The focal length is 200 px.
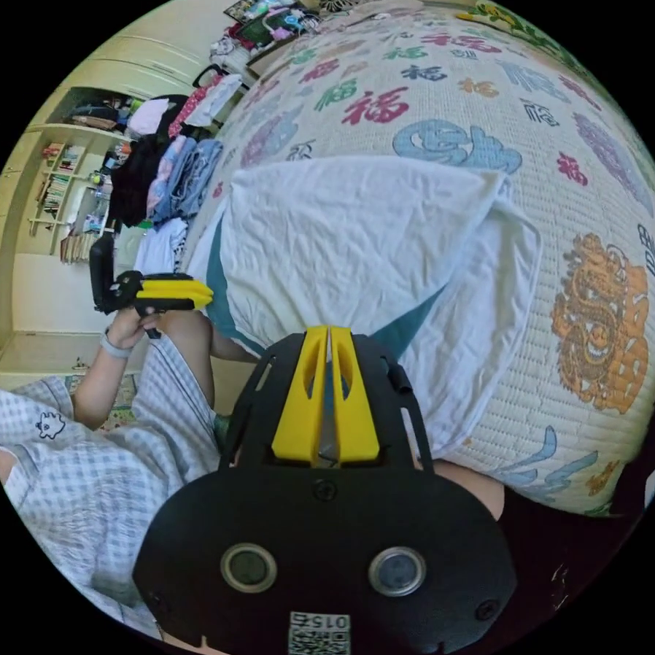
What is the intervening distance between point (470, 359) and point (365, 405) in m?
0.115

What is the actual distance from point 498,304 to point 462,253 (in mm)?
50

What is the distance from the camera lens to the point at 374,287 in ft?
0.560

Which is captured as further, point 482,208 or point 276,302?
point 276,302

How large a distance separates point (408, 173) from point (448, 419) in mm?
221

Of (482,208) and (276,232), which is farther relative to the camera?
(276,232)

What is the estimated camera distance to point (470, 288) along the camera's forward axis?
13.7cm

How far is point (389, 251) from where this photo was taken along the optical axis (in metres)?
0.162

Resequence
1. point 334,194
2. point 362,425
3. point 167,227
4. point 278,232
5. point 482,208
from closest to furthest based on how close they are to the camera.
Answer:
point 362,425 → point 482,208 → point 334,194 → point 278,232 → point 167,227

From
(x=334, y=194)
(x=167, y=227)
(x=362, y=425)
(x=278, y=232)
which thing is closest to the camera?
(x=362, y=425)

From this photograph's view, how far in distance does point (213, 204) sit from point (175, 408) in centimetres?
44.3

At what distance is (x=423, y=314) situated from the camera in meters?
0.155

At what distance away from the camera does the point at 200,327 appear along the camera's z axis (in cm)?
42.1

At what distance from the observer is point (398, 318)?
16.4cm

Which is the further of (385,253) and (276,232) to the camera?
(276,232)

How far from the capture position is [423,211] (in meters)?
0.147

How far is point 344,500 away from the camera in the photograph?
0.134ft

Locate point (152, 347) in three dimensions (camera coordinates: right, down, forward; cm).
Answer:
(-36.8, 3.9, 33.3)

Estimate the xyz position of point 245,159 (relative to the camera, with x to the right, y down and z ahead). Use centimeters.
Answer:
(-17.6, -36.4, 33.1)

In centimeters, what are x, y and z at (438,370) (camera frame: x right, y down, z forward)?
(8.9, 3.4, 14.6)

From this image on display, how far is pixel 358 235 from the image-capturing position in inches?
6.92

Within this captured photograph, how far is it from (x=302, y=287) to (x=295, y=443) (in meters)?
0.171

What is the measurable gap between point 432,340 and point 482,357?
0.141ft
